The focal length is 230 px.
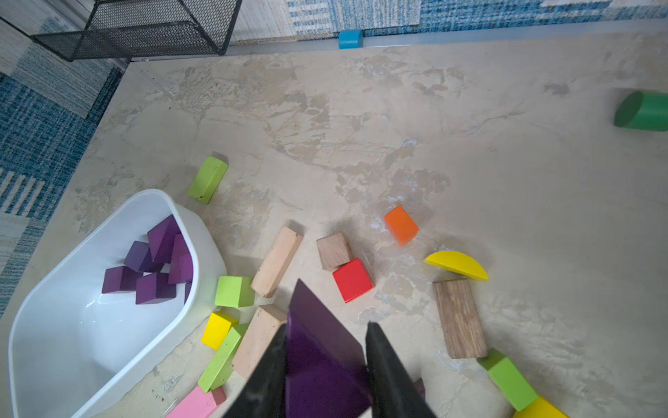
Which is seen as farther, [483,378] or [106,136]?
[106,136]

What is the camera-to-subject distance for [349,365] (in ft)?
0.262

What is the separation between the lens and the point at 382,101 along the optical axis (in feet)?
1.009

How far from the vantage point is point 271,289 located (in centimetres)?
26.6

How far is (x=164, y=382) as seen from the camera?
0.910 feet

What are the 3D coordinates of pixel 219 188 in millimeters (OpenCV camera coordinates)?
(-159, -25, 338)

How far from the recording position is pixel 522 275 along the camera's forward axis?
217mm

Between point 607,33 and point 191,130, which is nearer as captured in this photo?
point 607,33

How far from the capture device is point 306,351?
0.076 m

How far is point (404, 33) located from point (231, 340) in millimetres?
444

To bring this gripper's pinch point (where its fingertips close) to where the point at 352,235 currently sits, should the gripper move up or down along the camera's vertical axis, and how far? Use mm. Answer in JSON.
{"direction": "up", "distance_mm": 21}

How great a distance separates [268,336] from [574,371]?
263 mm

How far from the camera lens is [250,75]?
388mm

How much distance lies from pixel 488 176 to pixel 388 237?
4.78 inches

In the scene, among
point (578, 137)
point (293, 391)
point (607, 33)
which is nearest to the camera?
point (293, 391)

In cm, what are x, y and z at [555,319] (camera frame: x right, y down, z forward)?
(19.5, 9.0, 20.2)

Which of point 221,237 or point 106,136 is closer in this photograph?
point 221,237

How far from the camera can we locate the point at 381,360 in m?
0.075

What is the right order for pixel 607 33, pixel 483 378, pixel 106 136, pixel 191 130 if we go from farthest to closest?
pixel 106 136
pixel 191 130
pixel 607 33
pixel 483 378

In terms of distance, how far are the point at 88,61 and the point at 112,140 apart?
21.5 cm

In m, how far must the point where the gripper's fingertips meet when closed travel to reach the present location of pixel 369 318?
0.160

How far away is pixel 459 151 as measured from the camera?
26.3cm

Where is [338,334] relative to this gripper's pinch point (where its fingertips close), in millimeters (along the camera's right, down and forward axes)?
(3, -5, -5)

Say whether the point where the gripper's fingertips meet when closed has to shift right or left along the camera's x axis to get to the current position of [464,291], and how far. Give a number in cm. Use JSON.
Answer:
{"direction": "right", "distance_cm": 12.1}

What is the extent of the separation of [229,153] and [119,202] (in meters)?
0.209

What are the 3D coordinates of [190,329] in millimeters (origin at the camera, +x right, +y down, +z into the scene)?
(-157, 127, 263)

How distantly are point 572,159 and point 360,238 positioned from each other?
0.222 metres
